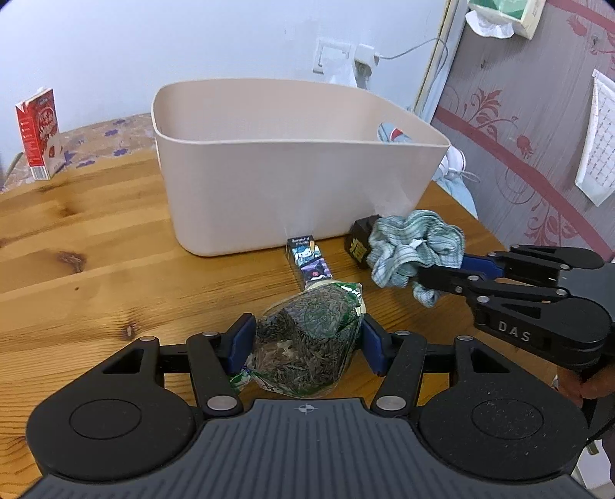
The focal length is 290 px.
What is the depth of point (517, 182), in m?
0.60
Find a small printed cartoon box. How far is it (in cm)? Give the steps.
Pixel: (308, 261)
Endpoints: (291, 267), (322, 253)
Apparent size = sqrt((322 - 291)^2 + (267 - 253)^2) = 34 px
Actual size: about 2.9 cm
Distance from the camera = focal length * actual size / apparent size = 290 * 2.9 / 34 = 24.7 cm
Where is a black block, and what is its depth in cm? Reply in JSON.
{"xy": [359, 240], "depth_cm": 26.7}
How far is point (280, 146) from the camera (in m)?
0.18
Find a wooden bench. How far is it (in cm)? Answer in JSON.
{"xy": [77, 250], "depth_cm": 22.1}
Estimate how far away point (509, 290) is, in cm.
13.9
